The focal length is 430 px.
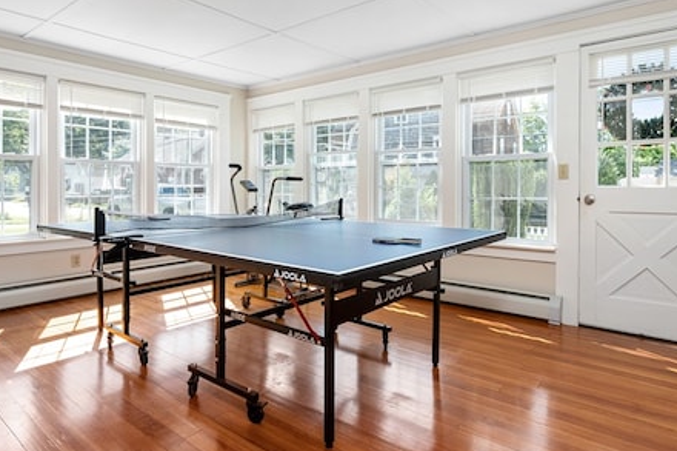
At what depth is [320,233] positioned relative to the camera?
2842mm

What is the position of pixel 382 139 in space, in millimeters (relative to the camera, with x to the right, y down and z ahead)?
(506, -1000, 4808)

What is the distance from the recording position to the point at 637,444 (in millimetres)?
2001

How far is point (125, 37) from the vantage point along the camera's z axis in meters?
3.99

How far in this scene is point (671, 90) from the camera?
3.07 m

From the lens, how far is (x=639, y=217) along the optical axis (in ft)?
10.8

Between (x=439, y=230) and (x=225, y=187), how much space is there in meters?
3.74

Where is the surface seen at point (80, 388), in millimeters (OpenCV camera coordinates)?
(-1465, 914, 2585)

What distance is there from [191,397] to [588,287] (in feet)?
10.1

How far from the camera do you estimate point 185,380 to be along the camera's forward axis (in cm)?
272

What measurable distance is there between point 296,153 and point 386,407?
3827 mm

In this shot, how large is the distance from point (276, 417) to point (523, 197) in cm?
288

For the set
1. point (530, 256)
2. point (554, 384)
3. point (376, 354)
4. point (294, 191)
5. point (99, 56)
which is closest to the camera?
point (554, 384)

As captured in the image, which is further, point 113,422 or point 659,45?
point 659,45

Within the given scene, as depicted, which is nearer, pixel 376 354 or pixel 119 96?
pixel 376 354

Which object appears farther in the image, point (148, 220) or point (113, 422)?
point (148, 220)

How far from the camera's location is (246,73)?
523 centimetres

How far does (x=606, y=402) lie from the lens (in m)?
2.37

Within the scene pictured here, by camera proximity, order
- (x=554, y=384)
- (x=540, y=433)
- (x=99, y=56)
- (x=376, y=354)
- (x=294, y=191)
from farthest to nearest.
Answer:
1. (x=294, y=191)
2. (x=99, y=56)
3. (x=376, y=354)
4. (x=554, y=384)
5. (x=540, y=433)

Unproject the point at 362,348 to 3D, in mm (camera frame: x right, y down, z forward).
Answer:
(175, 864, 3153)

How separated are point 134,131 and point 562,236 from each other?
4670 mm

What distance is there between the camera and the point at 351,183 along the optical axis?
5.15 m

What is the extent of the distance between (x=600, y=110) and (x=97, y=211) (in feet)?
12.4
